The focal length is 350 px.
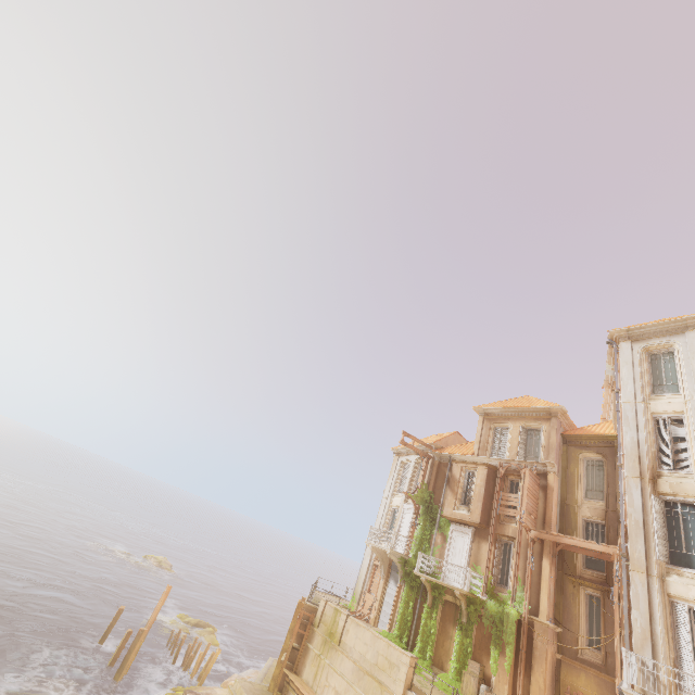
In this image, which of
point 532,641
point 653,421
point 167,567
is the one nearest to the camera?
point 653,421

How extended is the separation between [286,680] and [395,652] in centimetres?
868

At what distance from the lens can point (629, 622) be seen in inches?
540

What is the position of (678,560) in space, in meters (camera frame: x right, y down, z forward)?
(13.10, 8.45, 13.77)

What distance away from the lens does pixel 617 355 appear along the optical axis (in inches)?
819

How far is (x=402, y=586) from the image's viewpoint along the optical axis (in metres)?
23.4

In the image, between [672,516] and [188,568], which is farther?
[188,568]

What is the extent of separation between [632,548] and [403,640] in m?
14.6

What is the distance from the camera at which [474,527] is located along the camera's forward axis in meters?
23.0

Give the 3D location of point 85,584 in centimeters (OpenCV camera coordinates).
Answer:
(-2858, 2586, 3788)

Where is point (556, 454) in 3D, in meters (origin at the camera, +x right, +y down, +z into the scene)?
(13.39, 6.85, 22.27)

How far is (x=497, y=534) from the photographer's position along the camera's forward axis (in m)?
21.9

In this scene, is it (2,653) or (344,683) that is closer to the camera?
(344,683)

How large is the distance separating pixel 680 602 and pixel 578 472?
981 cm

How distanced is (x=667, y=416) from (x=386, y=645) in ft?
57.9

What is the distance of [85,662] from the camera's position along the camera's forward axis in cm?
2430

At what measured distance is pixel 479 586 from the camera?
20.5 meters

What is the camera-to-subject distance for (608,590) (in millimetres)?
18062

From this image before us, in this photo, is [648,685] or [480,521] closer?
[648,685]

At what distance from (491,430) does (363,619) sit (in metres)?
16.4

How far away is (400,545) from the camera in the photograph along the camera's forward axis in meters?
26.1

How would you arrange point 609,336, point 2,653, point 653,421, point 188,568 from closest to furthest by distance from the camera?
point 653,421 < point 609,336 < point 2,653 < point 188,568

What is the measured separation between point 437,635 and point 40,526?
6220cm
